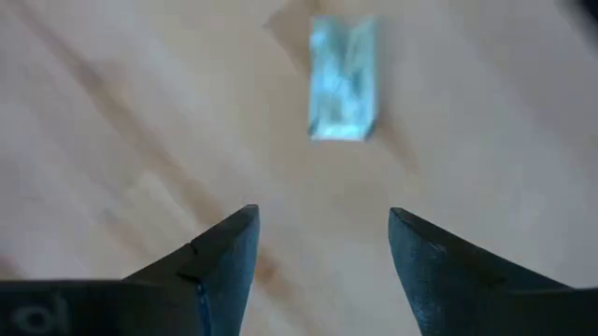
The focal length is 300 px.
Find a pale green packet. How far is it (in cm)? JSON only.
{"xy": [343, 91], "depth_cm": 14.9}
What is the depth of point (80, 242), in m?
0.157
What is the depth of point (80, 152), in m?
0.155
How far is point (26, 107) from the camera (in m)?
0.153
